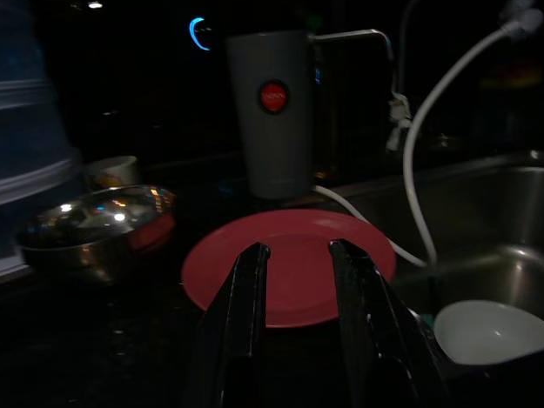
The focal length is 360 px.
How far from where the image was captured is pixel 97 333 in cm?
32.7

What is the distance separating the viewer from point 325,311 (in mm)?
303

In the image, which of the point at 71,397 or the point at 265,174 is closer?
the point at 71,397

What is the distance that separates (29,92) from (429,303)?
2.224ft

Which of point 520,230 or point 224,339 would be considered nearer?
point 224,339

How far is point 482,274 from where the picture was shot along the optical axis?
671 millimetres

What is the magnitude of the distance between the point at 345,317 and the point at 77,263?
1.086ft

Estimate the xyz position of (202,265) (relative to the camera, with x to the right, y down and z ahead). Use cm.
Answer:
(-7.7, 6.8, 39.0)

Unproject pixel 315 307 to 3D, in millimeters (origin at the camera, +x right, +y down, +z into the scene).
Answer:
(39, 93, 316)

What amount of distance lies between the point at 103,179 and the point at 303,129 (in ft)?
1.058

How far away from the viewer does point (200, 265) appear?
390 millimetres

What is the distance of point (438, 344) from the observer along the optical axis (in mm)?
497

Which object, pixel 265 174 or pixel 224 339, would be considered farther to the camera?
pixel 265 174

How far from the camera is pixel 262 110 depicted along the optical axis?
51.3cm

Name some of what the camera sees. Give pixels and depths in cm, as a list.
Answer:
- white bowl (487, 334): 50.5 cm
- steel bowl (92, 224): 43.9 cm

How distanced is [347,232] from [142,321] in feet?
0.807

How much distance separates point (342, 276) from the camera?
0.311 feet

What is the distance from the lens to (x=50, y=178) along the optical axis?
0.443 metres
